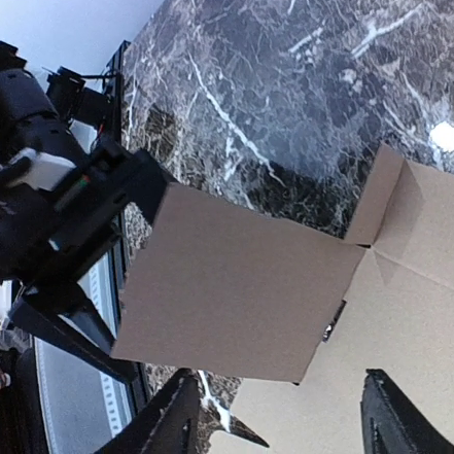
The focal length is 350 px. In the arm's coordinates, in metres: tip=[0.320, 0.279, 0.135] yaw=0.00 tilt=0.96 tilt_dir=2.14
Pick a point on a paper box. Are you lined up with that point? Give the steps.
Paper box: pixel (236, 291)
Going straight down, the gripper lands at: (408, 349)
Error right in the image ≈ -0.065 m
Error up in the image ≈ 0.035 m
Image right, in the arm's axes = (cos(yaw), sin(yaw)) = (cos(0.00), sin(0.00)) = (1.000, 0.000)
Image up, in the arm's axes = (-sin(yaw), cos(yaw)) = (0.000, 1.000)
Move = error right × image right + error up × image up = -0.065 × (1.000, 0.000) + 0.035 × (0.000, 1.000) = (-0.065, 0.035) m
Target = tip + move = (0.320, 0.279) + (-0.065, 0.035) = (0.255, 0.314) m
Distance to move = √((-0.065)² + 0.035²) = 0.074 m
Lined up (within 0.02 m)? 0.074 ≥ 0.02, so no
